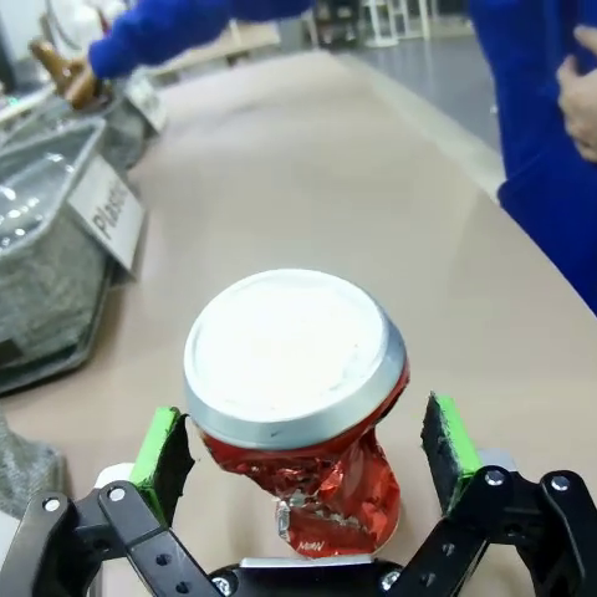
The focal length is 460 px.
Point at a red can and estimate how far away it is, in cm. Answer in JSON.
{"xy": [295, 360], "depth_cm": 9.5}
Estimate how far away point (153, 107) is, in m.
0.650
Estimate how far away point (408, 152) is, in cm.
42.0
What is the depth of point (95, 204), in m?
0.327
